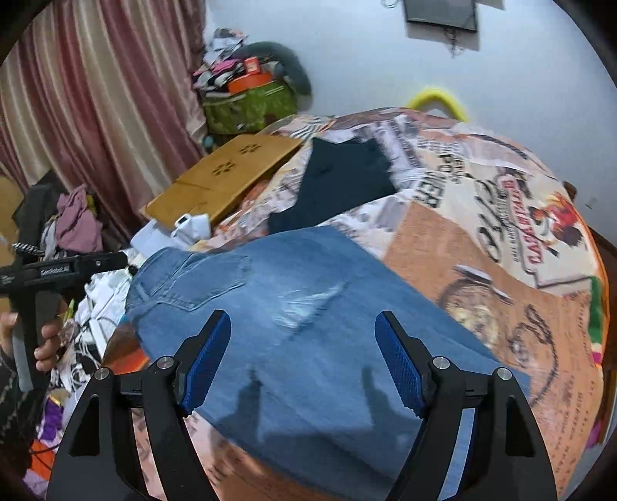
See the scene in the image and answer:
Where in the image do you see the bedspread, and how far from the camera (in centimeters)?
(501,250), 30.0 centimeters

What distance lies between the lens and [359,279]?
9.84 inches

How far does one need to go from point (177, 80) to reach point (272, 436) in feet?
6.627

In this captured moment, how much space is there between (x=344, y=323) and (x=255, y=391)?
102 mm

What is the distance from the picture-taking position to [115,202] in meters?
1.204

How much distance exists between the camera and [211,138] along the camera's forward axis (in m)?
1.604

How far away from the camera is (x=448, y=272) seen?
0.906 feet

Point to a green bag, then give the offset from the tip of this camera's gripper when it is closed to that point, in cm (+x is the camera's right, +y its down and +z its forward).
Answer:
(246,108), offset (-35.2, -98.8, 116.1)

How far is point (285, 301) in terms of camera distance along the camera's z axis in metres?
0.229

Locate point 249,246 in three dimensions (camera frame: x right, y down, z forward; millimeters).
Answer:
(-70, -13, 315)

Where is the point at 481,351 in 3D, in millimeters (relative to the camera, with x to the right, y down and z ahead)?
(189, 101, 183)

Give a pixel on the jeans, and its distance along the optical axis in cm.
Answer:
[300,320], 21.0 cm

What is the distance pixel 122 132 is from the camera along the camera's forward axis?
1043mm

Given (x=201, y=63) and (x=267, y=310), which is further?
(x=201, y=63)

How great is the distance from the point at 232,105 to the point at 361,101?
2.817 feet

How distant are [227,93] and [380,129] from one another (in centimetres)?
118.8

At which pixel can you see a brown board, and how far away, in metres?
[227, 177], 0.688 metres

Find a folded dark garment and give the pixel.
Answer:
(339, 185)

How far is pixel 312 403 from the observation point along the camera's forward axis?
14.5 centimetres

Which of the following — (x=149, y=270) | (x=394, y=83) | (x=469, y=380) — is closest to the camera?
(x=469, y=380)

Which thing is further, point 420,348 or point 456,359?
point 456,359

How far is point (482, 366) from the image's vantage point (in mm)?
177
